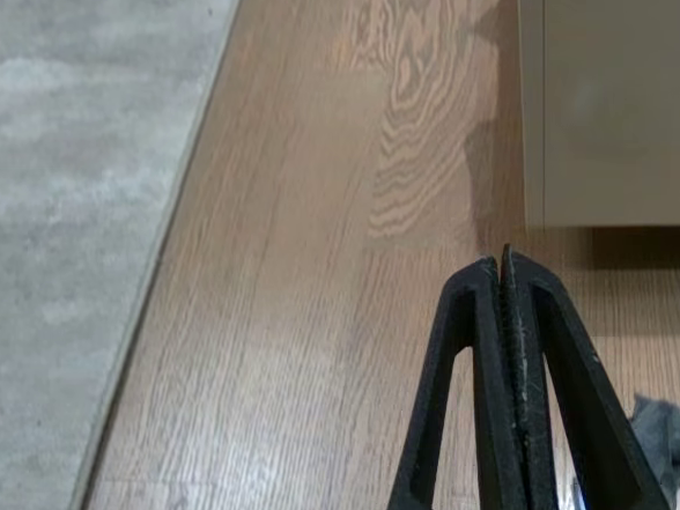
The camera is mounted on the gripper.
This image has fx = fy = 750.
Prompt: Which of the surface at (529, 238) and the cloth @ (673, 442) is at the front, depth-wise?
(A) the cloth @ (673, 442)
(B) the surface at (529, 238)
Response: A

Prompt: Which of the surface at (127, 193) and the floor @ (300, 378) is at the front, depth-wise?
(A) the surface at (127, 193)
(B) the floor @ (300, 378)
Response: B

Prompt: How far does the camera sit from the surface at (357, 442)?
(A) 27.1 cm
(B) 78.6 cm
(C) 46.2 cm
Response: B

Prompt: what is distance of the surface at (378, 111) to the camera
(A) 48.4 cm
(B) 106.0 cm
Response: B

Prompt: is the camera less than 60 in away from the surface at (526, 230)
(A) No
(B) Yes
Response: B

